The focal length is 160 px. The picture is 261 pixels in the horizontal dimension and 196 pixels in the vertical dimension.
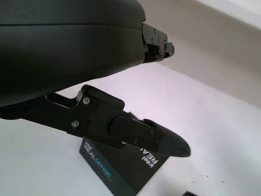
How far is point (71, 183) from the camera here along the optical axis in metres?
0.19

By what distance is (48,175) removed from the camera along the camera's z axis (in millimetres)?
188

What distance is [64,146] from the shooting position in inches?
8.13

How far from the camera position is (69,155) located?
0.20 m

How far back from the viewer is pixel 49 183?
18.5 centimetres

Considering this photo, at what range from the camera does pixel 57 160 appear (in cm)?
19.8

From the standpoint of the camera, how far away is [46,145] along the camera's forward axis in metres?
0.20

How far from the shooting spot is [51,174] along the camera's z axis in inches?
7.46
